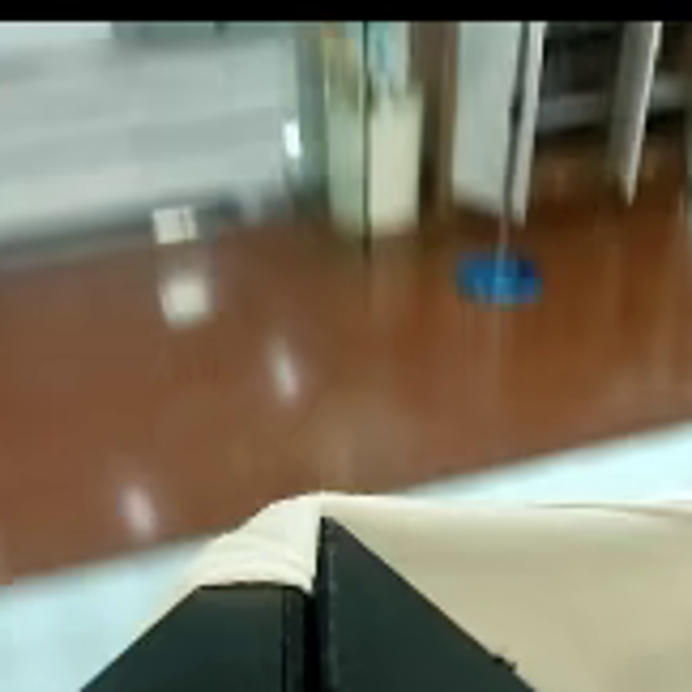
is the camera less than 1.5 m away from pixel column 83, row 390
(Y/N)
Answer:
N
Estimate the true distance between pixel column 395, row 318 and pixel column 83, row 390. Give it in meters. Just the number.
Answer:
0.68
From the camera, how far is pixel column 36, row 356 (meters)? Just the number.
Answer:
2.15
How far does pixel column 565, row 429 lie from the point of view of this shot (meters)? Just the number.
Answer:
1.92
